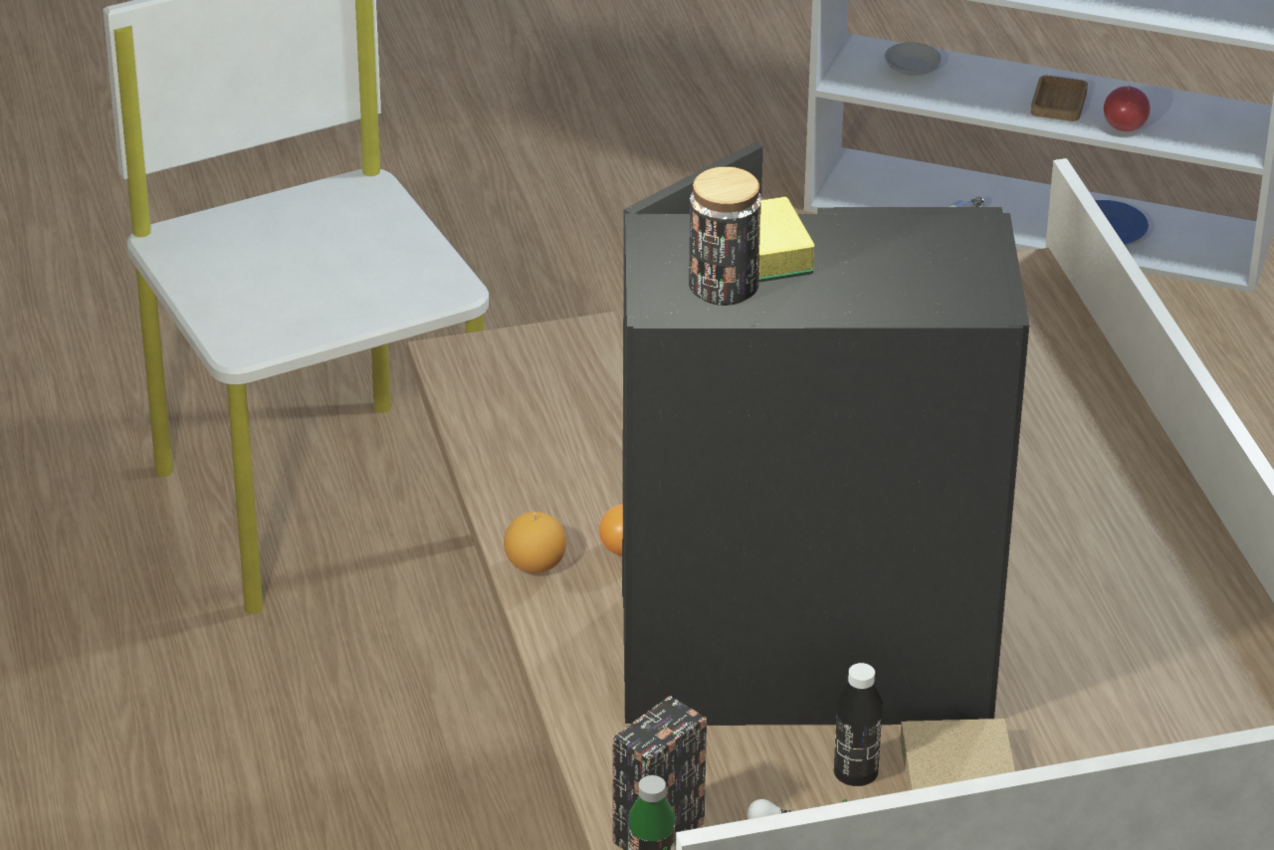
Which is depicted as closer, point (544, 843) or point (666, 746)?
point (666, 746)

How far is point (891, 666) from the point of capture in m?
4.224

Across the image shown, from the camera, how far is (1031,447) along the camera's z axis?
472.3cm

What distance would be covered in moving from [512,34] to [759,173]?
2569mm

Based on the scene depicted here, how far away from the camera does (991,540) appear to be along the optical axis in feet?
13.484

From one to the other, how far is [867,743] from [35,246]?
249.7 centimetres

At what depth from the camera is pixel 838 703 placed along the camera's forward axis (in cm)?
414.4

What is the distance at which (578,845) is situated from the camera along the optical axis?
4.976 metres

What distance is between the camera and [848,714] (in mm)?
4131

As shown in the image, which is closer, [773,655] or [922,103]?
[773,655]

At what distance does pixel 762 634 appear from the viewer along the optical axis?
13.752 ft

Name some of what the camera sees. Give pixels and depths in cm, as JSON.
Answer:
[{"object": "jar", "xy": [725, 236], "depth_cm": 389.4}, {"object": "bottle", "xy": [651, 817], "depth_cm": 397.1}]

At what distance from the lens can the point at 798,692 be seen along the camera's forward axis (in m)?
4.247

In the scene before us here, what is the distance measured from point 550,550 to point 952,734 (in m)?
0.582

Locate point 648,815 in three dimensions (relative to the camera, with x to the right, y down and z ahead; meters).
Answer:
(0.013, 0.439, 3.971)

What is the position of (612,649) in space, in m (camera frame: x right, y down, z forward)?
(-0.030, 0.278, 4.389)

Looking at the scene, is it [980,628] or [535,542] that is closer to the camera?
[980,628]

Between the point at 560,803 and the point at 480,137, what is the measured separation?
177.2 centimetres
